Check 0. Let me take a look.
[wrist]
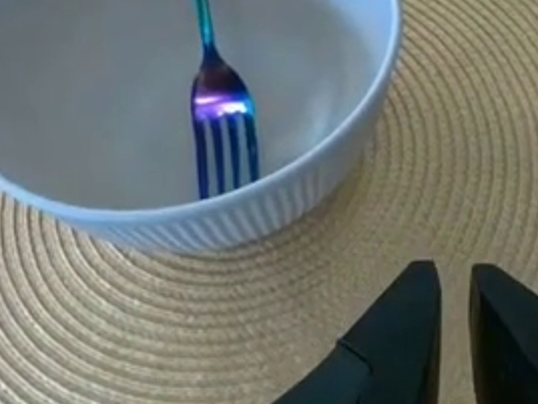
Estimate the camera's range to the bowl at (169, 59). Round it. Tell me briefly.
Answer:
Roughly 0.29 m.
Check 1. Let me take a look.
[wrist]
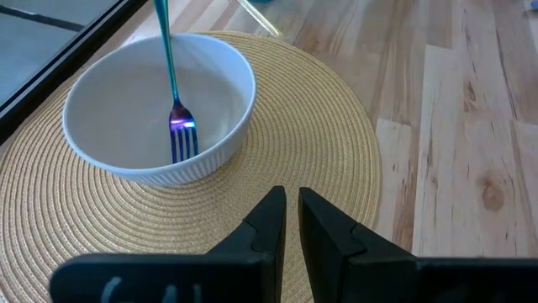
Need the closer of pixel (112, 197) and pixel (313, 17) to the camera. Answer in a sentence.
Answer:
That would be pixel (112, 197).
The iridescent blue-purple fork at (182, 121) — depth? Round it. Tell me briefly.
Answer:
0.25 m or so.
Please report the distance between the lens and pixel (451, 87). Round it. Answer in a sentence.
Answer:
The camera is 0.31 m from pixel (451, 87).
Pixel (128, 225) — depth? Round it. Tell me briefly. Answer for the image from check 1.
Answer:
Looks like 0.23 m.
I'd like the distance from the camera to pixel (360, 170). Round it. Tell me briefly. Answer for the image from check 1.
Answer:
0.26 m.
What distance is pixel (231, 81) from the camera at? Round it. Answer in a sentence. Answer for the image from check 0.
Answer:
Pixel (231, 81) sits about 0.27 m away.
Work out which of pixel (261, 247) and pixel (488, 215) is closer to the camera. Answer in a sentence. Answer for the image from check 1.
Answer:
Pixel (261, 247) is closer.
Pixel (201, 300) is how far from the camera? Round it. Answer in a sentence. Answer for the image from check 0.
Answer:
Pixel (201, 300) sits about 0.25 m away.
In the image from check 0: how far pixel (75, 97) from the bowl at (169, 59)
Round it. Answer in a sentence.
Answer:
My estimate is 0.04 m.
